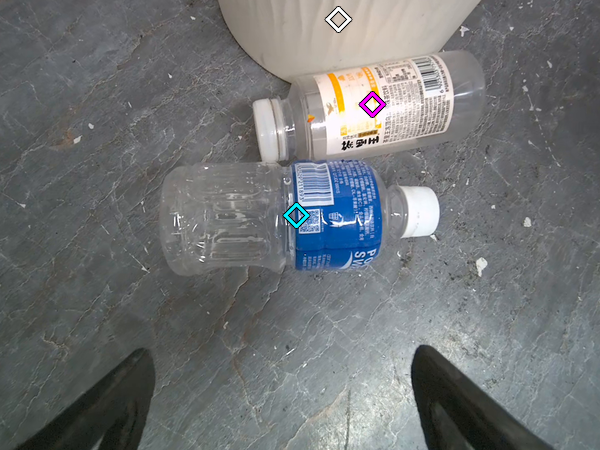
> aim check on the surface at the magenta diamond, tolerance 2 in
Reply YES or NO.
NO
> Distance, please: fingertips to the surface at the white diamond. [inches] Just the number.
6.7
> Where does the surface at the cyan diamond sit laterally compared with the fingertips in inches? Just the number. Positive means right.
0.3
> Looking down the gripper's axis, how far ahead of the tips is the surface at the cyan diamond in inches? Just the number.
2.6
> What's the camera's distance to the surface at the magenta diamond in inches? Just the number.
6.5
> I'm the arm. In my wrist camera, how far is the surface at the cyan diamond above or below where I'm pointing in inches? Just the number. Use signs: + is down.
-0.8
